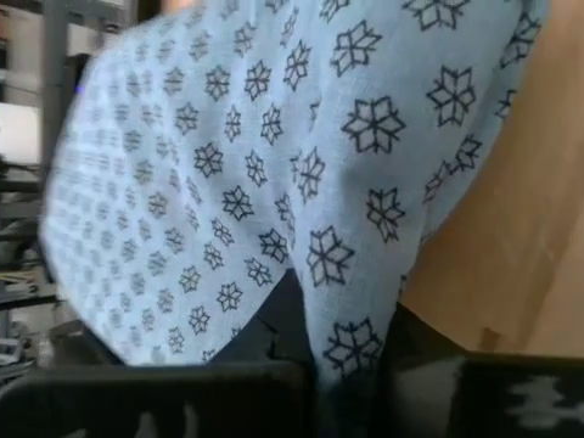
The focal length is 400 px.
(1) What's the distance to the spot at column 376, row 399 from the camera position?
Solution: 2.8 in.
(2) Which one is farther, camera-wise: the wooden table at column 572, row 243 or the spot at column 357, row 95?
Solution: The wooden table at column 572, row 243.
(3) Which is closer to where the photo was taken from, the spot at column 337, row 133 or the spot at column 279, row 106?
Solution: The spot at column 337, row 133.
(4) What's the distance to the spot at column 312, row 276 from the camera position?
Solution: 2.6 in.
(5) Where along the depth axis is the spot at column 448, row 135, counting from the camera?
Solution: 2.5 in.
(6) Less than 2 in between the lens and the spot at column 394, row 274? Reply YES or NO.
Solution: NO.
